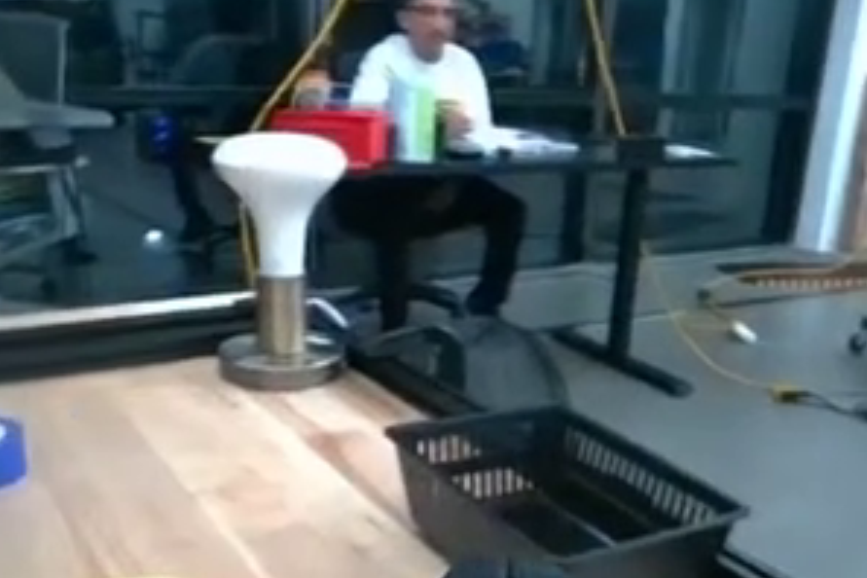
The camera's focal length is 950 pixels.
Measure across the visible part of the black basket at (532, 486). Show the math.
True size ~ 16.0 cm
Opposite edges: (398, 451), (723, 548)
Size in the image = sqrt((723 - 398)**2 + (548 - 451)**2) = 339 px
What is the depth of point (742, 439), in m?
2.934
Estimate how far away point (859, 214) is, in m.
5.111
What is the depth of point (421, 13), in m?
2.977
